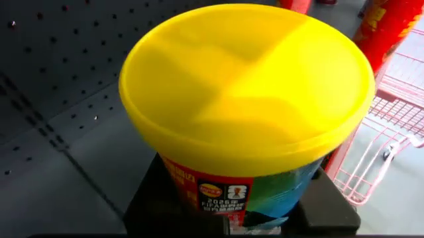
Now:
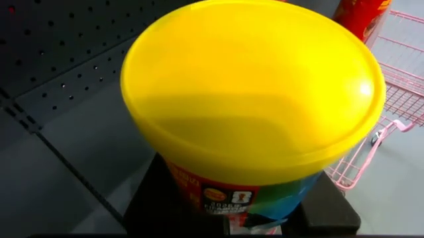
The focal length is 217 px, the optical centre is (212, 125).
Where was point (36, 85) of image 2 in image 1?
[67, 107]
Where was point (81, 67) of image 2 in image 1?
[107, 89]
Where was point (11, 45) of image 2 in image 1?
[49, 72]
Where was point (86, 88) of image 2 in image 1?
[110, 108]
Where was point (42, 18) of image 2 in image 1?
[77, 46]
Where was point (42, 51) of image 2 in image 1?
[74, 76]
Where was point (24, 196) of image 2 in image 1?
[54, 216]
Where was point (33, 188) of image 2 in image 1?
[62, 208]
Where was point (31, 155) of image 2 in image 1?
[60, 175]
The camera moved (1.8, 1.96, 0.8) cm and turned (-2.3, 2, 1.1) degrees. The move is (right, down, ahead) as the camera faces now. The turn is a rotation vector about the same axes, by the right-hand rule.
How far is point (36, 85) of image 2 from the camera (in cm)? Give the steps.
In image 1: (67, 107)
Lens distortion: small
Without the rotation = (67, 107) rotated by (2.3, -2, -1.1) degrees = (55, 101)
Disparity in x = 55 - 36 = 19 px
Pixels from centre = 55 - 212 = -157 px
Depth = (focal length * move right - pixels from centre * move ahead) / disparity = (217 * 1.8 - (-157) * 0.8) / 19 = (390.6 - (-125.6)) / 19 = 516.2 / 19 = 27.2 cm
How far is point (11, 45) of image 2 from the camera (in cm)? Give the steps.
In image 1: (49, 72)
Lens distortion: small
Without the rotation = (49, 72) rotated by (2.3, -2, -1.1) degrees = (34, 64)
Disparity in x = 34 - 11 = 23 px
Pixels from centre = 34 - 212 = -178 px
Depth = (focal length * move right - pixels from centre * move ahead) / disparity = (217 * 1.8 - (-178) * 0.8) / 23 = (390.6 - (-142.4)) / 23 = 533 / 23 = 23.2 cm
